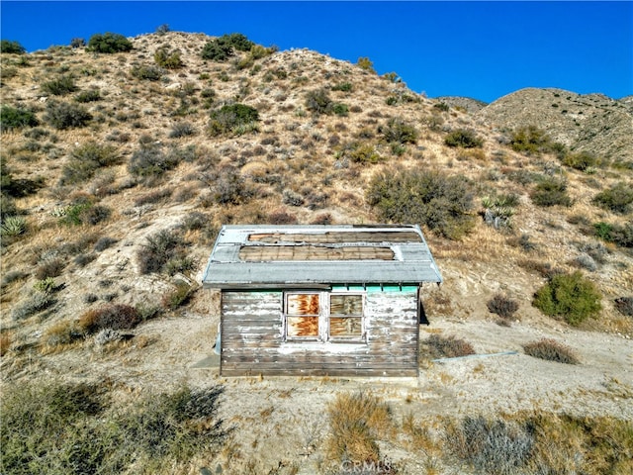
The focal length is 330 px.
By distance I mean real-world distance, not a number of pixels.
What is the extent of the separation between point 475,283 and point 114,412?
1462 centimetres

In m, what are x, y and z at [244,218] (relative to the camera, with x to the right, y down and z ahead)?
(-4.16, -1.12, 18.94)

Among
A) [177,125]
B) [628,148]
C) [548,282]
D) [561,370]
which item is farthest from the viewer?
[628,148]

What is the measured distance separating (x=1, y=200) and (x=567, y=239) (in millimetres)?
33018

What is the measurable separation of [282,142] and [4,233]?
64.3 ft

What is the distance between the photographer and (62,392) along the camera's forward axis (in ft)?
27.0

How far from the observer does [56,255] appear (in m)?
16.1

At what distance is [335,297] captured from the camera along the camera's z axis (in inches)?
365

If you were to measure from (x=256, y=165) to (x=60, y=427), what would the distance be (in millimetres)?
20461

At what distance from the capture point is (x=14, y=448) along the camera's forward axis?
20.2ft

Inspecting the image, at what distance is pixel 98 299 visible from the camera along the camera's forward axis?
45.4 ft

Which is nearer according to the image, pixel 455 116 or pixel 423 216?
pixel 423 216

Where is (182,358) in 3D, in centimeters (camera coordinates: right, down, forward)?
(-444, 402, 1081)

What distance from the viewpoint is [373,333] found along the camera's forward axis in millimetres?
9344

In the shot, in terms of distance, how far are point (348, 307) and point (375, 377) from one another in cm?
223

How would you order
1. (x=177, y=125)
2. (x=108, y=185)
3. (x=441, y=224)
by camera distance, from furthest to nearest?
(x=177, y=125) > (x=108, y=185) > (x=441, y=224)

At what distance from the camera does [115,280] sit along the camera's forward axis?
1493 centimetres

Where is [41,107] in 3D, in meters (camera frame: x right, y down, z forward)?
(-26.36, -12.44, 31.20)

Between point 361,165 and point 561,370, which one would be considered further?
point 361,165

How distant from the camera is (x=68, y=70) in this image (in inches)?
1515

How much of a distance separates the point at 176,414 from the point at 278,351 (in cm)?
293

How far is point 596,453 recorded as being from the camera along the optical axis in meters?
6.82

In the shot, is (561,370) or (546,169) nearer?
(561,370)
